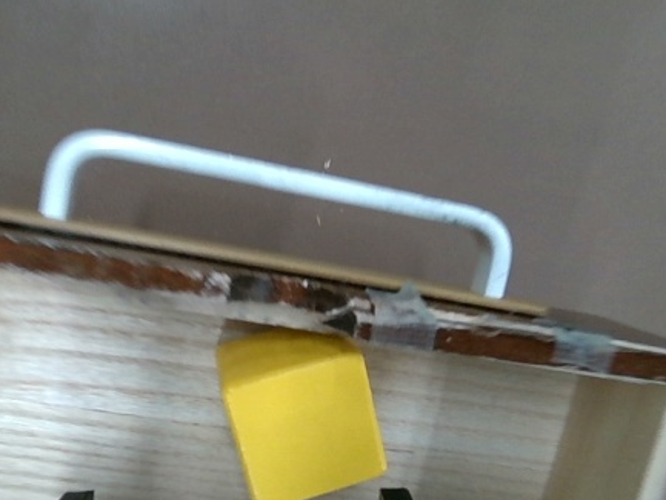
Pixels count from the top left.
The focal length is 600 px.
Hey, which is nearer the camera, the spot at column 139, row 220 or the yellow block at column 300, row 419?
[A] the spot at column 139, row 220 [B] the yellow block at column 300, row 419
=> [B] the yellow block at column 300, row 419
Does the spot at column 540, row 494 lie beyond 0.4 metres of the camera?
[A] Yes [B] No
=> [B] No
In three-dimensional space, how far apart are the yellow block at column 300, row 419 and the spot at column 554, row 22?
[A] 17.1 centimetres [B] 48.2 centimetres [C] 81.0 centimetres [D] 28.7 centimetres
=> [D] 28.7 centimetres
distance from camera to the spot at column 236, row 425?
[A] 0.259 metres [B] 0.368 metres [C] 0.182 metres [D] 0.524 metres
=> [C] 0.182 metres
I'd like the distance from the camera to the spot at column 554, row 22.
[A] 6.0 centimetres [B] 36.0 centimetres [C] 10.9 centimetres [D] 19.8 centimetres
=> [B] 36.0 centimetres
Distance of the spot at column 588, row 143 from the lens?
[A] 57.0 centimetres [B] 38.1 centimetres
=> [B] 38.1 centimetres
